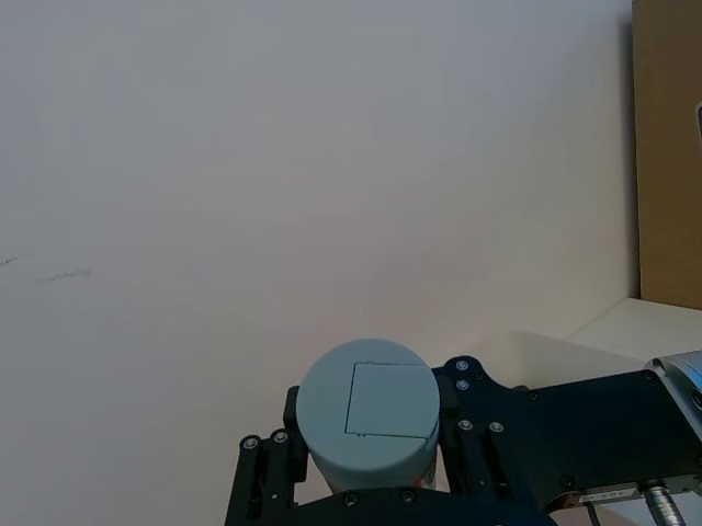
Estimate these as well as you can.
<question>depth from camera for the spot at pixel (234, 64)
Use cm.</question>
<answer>about 39.8 cm</answer>
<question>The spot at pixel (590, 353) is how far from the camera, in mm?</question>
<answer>about 497 mm</answer>
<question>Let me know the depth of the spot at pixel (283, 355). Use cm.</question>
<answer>about 45.7 cm</answer>
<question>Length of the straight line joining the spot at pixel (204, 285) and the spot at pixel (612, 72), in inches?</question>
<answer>about 29.6 in</answer>
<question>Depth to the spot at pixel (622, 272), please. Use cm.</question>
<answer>about 82.8 cm</answer>
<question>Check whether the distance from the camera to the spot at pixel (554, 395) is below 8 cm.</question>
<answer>no</answer>
